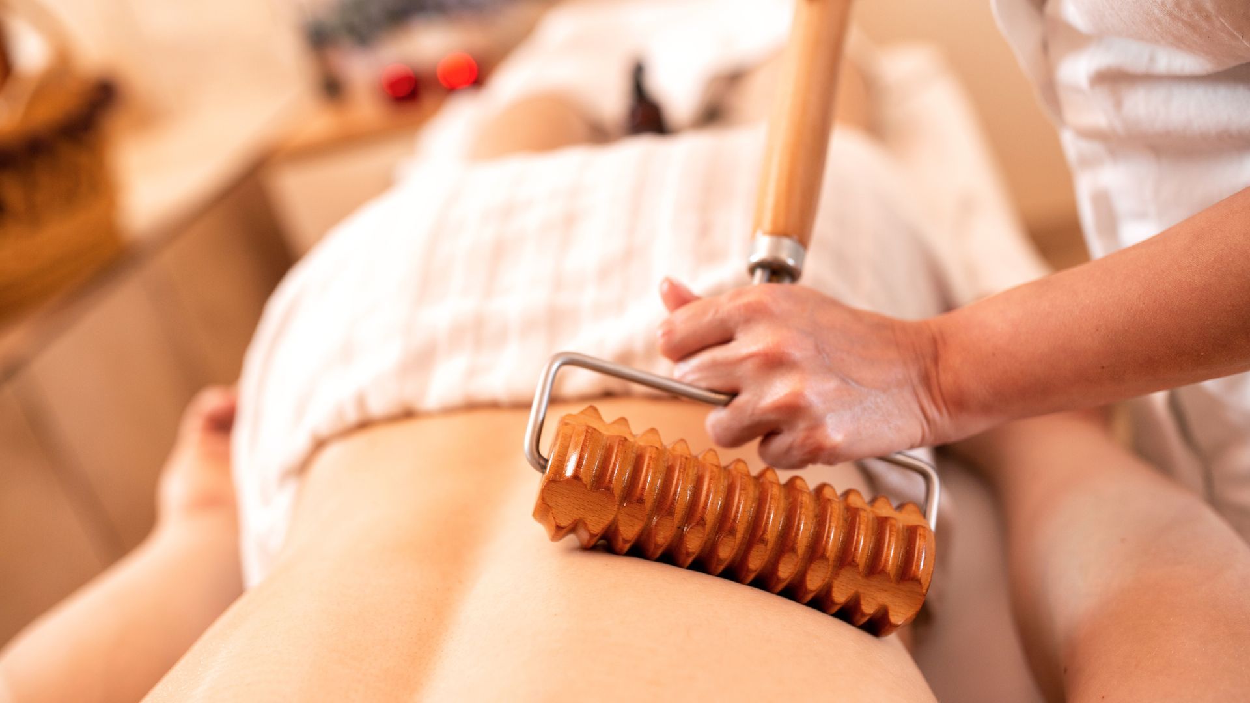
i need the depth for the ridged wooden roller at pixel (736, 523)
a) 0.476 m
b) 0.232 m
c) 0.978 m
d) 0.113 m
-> a) 0.476 m
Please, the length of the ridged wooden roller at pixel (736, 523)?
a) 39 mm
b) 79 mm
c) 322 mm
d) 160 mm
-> d) 160 mm
